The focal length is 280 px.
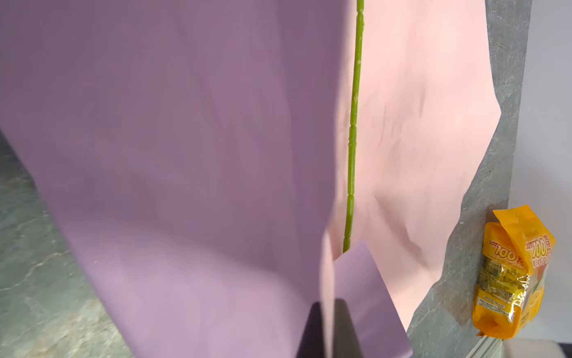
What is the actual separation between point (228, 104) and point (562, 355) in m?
0.184

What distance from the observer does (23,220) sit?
4.96 inches

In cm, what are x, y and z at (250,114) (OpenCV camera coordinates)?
(-1.9, -3.4, 15.8)

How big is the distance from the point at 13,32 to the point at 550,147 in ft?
2.011

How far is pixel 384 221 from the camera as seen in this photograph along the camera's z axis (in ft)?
0.827

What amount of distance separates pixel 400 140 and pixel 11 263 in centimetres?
25.1

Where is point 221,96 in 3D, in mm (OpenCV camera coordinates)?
(-32, -41, 149)

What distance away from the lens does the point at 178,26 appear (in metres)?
0.135

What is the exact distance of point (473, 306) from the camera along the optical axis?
16.55 inches

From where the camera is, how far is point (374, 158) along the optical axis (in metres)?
0.228

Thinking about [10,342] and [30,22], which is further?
[10,342]

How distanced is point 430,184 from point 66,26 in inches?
11.96

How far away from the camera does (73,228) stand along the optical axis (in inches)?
5.25

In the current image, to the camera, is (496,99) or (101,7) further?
(496,99)

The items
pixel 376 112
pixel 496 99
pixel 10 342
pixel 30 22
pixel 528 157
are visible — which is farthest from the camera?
pixel 528 157

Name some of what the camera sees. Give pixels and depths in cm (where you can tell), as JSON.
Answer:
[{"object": "orange snack bag", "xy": [511, 272], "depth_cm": 37.0}, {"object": "green stem", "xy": [354, 110]}]

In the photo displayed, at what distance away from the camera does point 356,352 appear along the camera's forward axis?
0.071 m

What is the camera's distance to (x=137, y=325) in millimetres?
154
